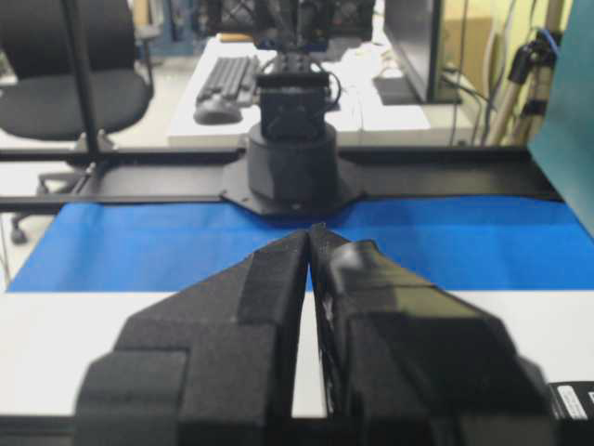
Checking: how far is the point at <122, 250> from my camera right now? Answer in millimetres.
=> roughly 709 mm
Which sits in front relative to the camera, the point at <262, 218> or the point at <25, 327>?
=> the point at <25, 327>
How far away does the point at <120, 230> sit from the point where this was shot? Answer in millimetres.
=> roughly 747 mm
